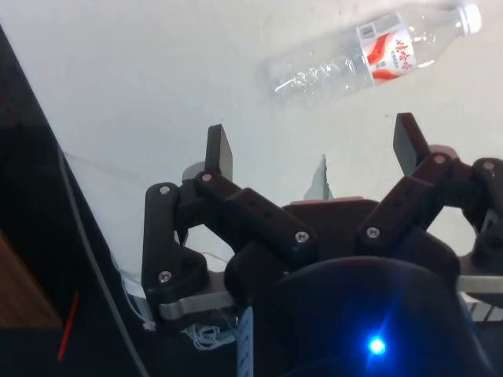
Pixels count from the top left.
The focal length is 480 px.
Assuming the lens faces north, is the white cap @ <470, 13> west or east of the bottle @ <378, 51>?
East.
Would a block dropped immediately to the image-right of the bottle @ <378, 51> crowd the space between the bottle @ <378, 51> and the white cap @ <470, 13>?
Yes.
